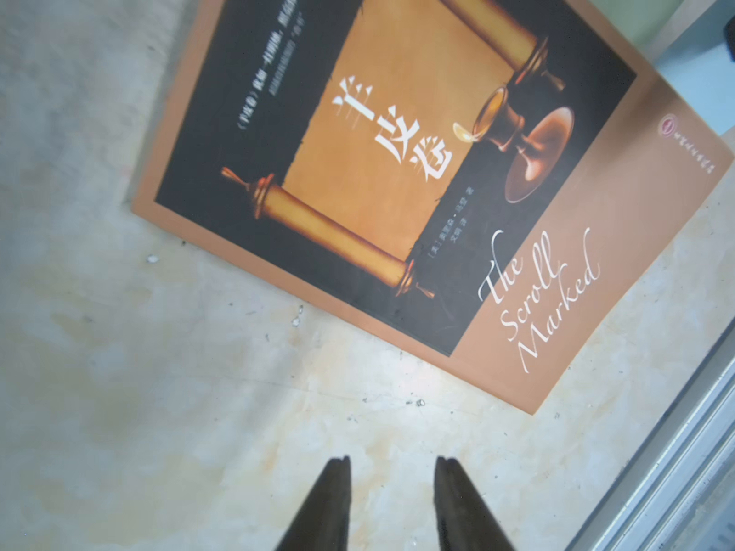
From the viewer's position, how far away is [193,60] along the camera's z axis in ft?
0.37

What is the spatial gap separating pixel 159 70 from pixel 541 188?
160 millimetres

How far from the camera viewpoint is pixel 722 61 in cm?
12.6

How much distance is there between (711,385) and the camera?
0.19 m

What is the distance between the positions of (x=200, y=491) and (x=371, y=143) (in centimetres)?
17.5

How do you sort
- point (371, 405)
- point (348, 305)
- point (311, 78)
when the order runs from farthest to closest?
point (371, 405) → point (348, 305) → point (311, 78)

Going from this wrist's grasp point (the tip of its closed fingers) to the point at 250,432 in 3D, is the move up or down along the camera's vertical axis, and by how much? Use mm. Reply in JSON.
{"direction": "down", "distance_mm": 20}

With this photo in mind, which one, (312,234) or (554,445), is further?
(554,445)

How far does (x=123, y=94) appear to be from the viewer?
0.395ft

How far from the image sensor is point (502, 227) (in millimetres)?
137

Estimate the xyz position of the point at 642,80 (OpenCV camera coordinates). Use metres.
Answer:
(0.116, -0.077, 0.127)

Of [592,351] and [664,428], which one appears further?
[664,428]

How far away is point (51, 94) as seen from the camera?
4.61 inches

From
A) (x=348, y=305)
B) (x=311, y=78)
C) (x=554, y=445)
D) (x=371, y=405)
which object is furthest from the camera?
(x=554, y=445)

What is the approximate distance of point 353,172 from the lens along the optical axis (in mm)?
124

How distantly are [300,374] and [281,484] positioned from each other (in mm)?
58

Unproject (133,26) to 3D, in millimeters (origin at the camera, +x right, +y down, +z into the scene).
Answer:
(-85, -84, 117)

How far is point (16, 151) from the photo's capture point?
11.9cm

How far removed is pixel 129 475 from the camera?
14.7 cm

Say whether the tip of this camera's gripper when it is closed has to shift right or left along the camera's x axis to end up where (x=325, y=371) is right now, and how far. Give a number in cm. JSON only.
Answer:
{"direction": "left", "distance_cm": 2.4}

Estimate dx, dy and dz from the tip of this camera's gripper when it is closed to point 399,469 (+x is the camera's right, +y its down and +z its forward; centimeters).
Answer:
(1.5, 4.8, 7.5)

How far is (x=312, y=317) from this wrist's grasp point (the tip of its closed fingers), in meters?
0.07

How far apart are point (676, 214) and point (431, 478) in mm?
181

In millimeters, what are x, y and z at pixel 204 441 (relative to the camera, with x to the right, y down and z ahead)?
(-79, 76, 150)

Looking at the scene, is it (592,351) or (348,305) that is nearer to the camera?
(348,305)

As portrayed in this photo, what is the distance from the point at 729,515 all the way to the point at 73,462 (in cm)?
41.4

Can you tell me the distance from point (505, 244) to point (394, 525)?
6.31 inches
